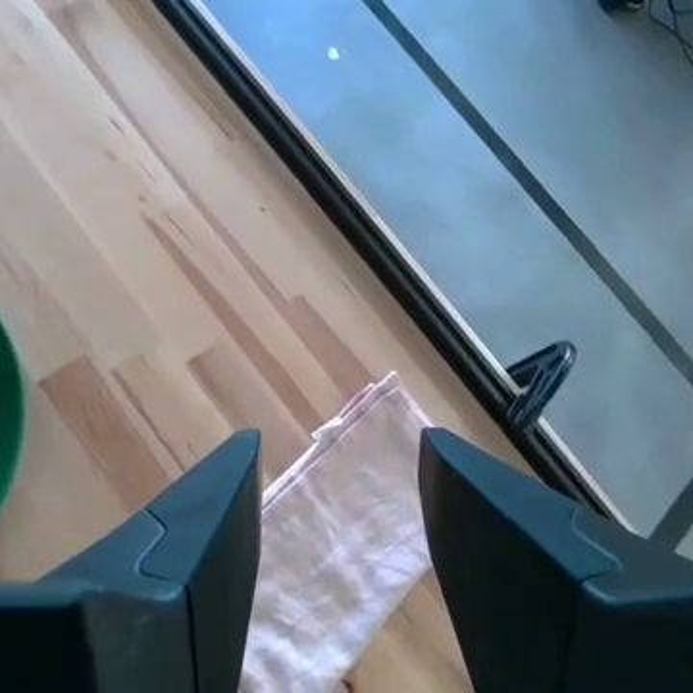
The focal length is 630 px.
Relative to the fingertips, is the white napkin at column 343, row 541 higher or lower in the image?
lower
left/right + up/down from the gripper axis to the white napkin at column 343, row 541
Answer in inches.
right by 1.1 in, then down by 8.9 in
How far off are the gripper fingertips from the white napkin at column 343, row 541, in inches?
13.8 in
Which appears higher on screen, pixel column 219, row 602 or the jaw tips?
the jaw tips
